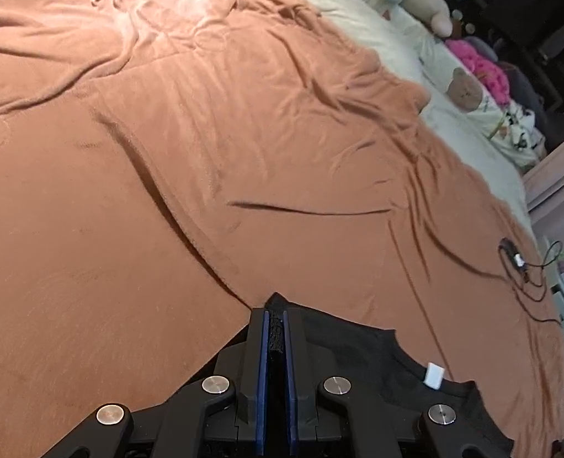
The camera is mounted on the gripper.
**Order the wrinkled rust-orange blanket located at 103,133 and the bright pink plush located at 483,64 by distance to the camera: which is closest? Answer in a sentence.**
From the camera's viewpoint, the closer of the wrinkled rust-orange blanket located at 103,133 and the bright pink plush located at 483,64 is the wrinkled rust-orange blanket.

**Order the cream quilt located at 463,106 and the spot at 503,367 by distance to the camera: which is closest? Answer in a sentence.**
From the camera's viewpoint, the closer of the cream quilt located at 463,106 and the spot at 503,367 is the spot at 503,367.

**Order the spot at 119,11 and the spot at 444,124 by distance to the camera: which is closest? Answer in a sentence.**
From the camera's viewpoint, the closer of the spot at 119,11 and the spot at 444,124 is the spot at 119,11.

**Order the spot at 545,179 and the spot at 452,262 by distance to the camera: which is closest? Answer in a sentence.**
From the camera's viewpoint, the closer of the spot at 545,179 and the spot at 452,262 is the spot at 452,262.

**Order the spot at 423,6 and the spot at 82,212 by distance to the camera: which is closest? Answer in a sentence.**
From the camera's viewpoint, the closer of the spot at 423,6 and the spot at 82,212 is the spot at 82,212.

